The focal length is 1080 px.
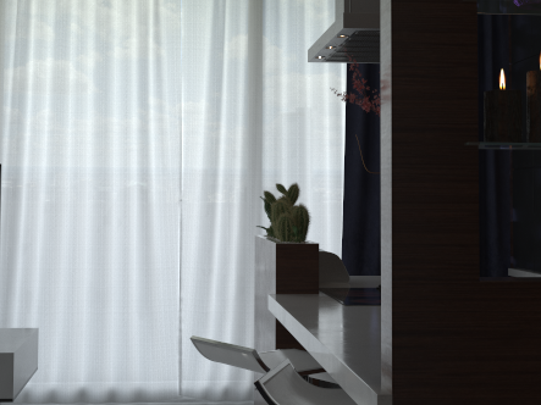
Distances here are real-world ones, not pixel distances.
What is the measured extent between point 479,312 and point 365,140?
4.01 metres

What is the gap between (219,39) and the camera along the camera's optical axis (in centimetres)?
606

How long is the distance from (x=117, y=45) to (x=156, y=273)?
1.31 meters

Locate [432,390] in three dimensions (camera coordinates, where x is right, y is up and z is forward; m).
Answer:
(0.32, -0.37, 2.15)

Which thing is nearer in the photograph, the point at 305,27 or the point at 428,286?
the point at 428,286

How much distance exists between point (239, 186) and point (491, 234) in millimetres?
1466

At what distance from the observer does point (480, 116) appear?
626 cm

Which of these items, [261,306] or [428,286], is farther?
[261,306]

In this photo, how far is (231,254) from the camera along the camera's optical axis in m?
6.14

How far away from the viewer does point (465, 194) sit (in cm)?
215

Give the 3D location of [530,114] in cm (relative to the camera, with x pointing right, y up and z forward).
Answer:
(53, 18, 220)

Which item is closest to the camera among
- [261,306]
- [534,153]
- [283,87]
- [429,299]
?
[429,299]

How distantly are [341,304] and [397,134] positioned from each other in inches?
74.5

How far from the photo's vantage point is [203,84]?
6142 millimetres

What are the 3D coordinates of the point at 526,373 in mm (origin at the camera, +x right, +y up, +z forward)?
(507, -338, 2164)

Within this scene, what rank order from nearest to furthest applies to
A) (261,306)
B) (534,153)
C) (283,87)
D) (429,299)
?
(429,299)
(261,306)
(534,153)
(283,87)

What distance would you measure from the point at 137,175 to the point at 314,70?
1.18 metres

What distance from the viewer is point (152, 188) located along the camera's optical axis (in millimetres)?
6100

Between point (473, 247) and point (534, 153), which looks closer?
point (473, 247)

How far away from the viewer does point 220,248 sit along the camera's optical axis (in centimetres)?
614

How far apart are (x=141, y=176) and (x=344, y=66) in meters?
1.33

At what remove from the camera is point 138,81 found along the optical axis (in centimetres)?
607

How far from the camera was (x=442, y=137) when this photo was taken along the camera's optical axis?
2.15 meters
